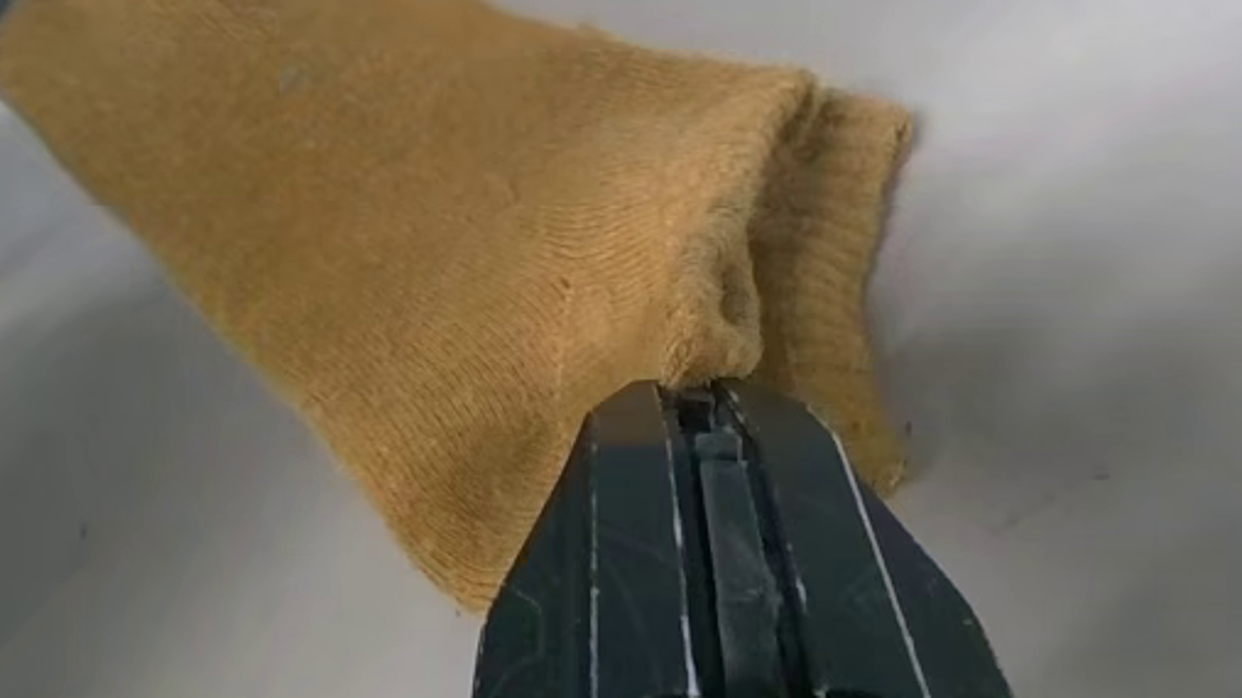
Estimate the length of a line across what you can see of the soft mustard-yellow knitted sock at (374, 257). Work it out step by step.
Real span: about 12.6 cm
Opposite edges: (60, 160), (884, 415)
Span in pixels = sqrt((884 - 60)^2 + (415 - 160)^2) = 863 px
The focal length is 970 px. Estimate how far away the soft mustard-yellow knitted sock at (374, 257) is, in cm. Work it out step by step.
Distance = focal length * real span / span in pixels = 970 * 12.6 / 863 = 14.2 cm
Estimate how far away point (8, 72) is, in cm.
15.5
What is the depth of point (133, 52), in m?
0.145
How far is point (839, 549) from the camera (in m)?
0.064
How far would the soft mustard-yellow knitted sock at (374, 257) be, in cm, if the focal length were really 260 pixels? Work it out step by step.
Distance = focal length * real span / span in pixels = 260 * 12.6 / 863 = 3.8 cm
